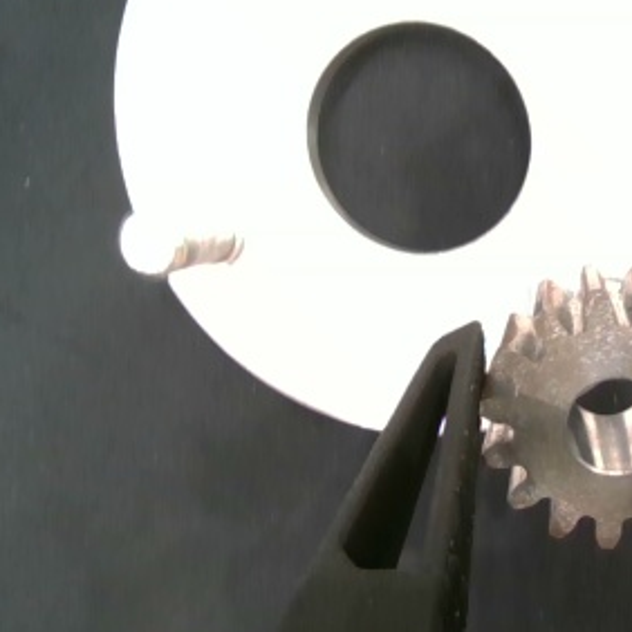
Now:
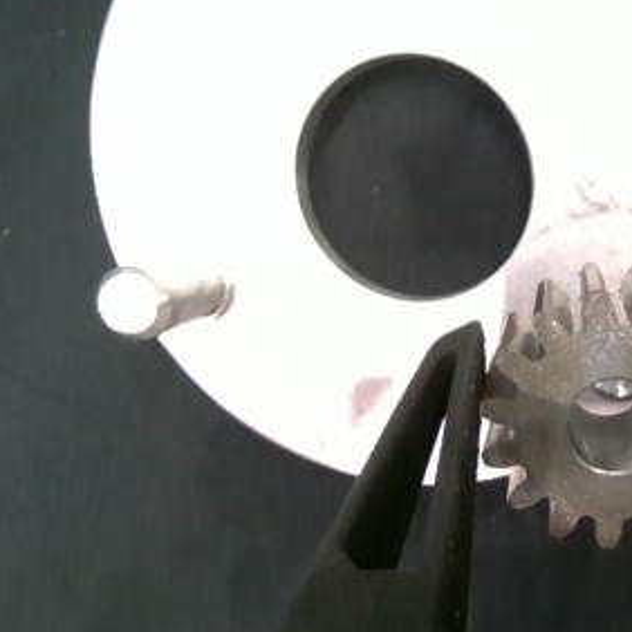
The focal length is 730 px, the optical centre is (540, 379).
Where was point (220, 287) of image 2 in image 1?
[232, 239]
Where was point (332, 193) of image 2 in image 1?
[341, 152]
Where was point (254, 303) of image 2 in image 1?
[263, 253]
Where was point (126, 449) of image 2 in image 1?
[134, 396]
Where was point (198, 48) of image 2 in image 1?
[219, 9]
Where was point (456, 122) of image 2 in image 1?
[459, 87]
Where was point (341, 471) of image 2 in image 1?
[340, 420]
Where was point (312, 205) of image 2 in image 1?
[321, 162]
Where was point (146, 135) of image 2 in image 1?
[167, 90]
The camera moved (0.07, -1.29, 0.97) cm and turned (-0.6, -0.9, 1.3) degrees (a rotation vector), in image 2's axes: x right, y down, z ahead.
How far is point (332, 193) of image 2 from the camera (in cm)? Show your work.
Same point in image 1: (341, 152)
Lens distortion: small
With the camera's turn undone = (341, 152) rotated by (0.6, 0.9, -1.3) degrees = (347, 149)
Shift in y = 149 − 193 = -44 px
Pixels from centre = 149 − 379 = -230 px
Depth = (focal length × move down − pixels from centre × move ahead) / shift = (730 × (-1.29) − (-230) × 0.97) / (-44) = (-941.7 − (-223.1)) / (-44) = -718.6 / (-44) = 16.3 cm
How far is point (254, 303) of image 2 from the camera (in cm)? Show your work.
Same point in image 1: (263, 253)
Lens distortion: small
With the camera's turn undone = (263, 253) rotated by (0.6, 0.9, -1.3) degrees = (273, 252)
Shift in y = 252 − 303 = -51 px
Pixels from centre = 252 − 379 = -127 px
Depth = (focal length × move down − pixels from centre × move ahead) / shift = (730 × (-1.29) − (-127) × 0.97) / (-51) = (-941.7 − (-123.19)) / (-51) = -818.51 / (-51) = 16.0 cm
